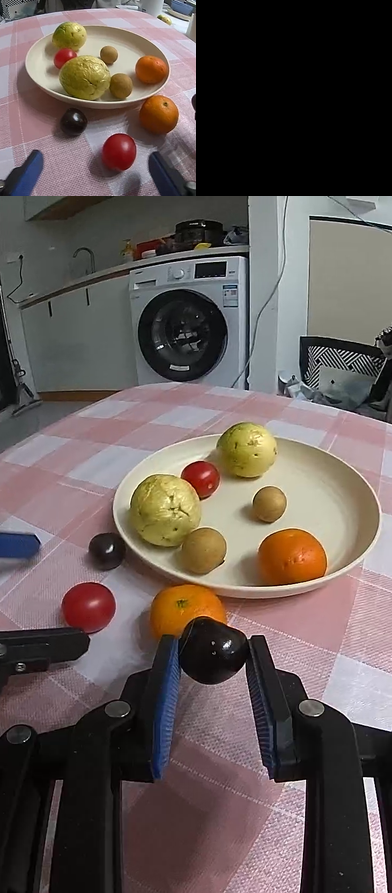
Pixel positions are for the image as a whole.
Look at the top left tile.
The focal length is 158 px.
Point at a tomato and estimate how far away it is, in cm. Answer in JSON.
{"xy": [119, 151], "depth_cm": 11.3}
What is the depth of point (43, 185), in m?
0.11
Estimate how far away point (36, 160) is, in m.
0.10
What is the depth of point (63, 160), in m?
0.13
